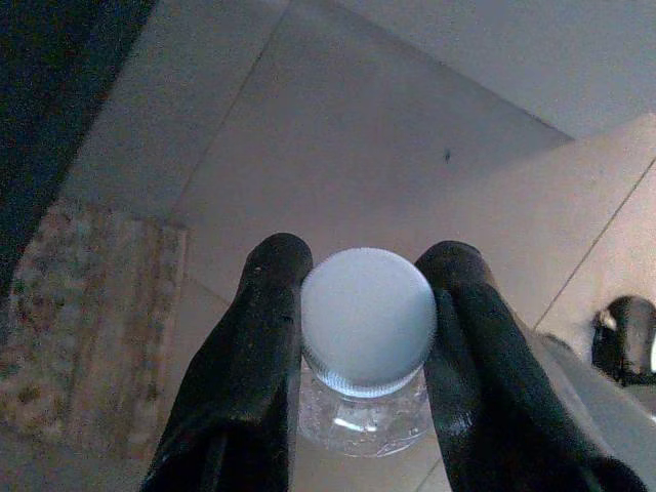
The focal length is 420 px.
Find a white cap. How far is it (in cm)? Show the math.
Position in the image: (367, 302)
Endpoints: (369, 248), (369, 397)
Span in the image = 397 - 248 = 149 px
Actual span ≈ 2.9 cm
Depth = focal length · actual span / span in the image = 420 · 2.9 / 149 = 8.2 cm
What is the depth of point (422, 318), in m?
0.081
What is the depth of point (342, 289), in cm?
8.4
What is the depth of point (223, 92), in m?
0.683
